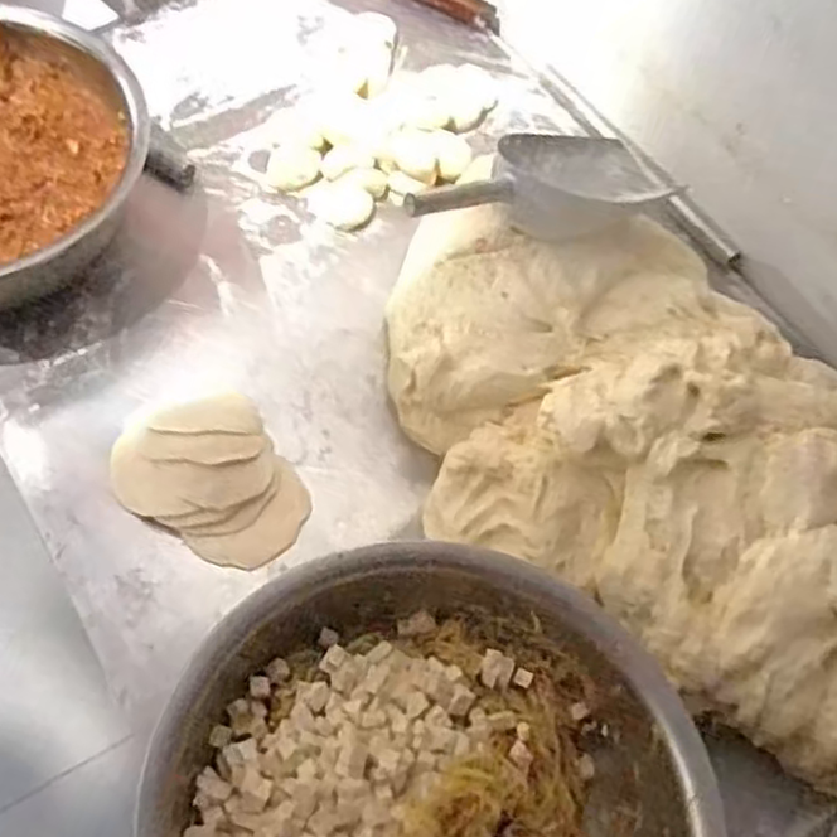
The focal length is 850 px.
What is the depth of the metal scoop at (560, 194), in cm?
82.1
